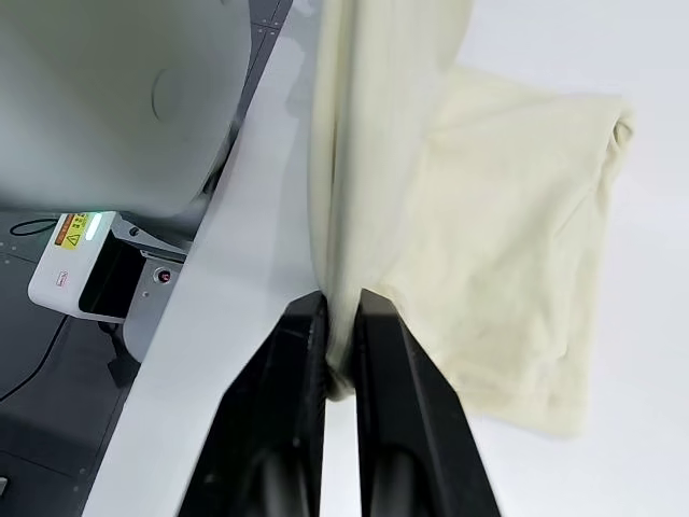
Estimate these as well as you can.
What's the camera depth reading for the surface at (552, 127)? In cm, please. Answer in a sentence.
The estimated depth of the surface at (552, 127) from the camera is 23.2 cm.
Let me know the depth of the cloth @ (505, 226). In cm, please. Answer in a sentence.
In camera coordinates, the cloth @ (505, 226) has a depth of 21.4 cm.
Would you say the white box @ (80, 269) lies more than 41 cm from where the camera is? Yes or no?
Yes
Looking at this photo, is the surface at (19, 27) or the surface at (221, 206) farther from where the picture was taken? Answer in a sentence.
Between the surface at (19, 27) and the surface at (221, 206), the greater distance from the camera belongs to the surface at (221, 206).
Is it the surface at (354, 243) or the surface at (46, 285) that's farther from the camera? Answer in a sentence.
For the surface at (354, 243) versus the surface at (46, 285), the deeper object is the surface at (46, 285).
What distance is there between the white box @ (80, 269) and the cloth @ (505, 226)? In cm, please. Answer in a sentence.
From the white box @ (80, 269) to the cloth @ (505, 226) it is 74.4 cm.
